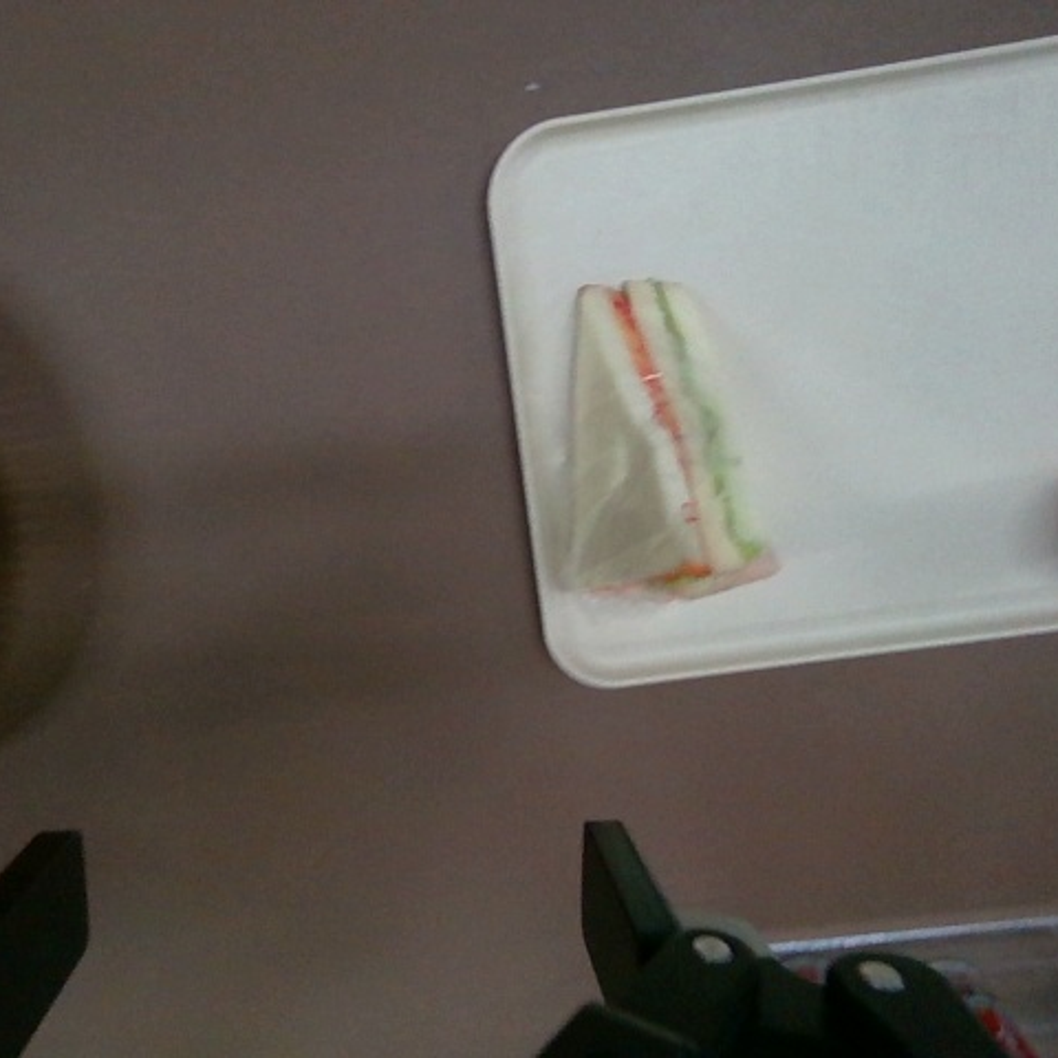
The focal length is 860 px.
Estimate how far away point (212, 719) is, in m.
0.45
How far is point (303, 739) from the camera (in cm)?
45.6
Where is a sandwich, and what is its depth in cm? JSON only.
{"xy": [662, 519], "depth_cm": 33.4}
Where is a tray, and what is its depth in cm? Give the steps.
Position in the image: (918, 243)
Endpoints: (818, 78), (891, 649)
Span in the image = √((891 - 818)² + (649 - 78)²) = 576 px
Physical span ≈ 27.0 cm
Depth = focal length × physical span / span in the image = 860 × 27.0 / 576 = 40.3 cm
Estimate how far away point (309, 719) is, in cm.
45.3
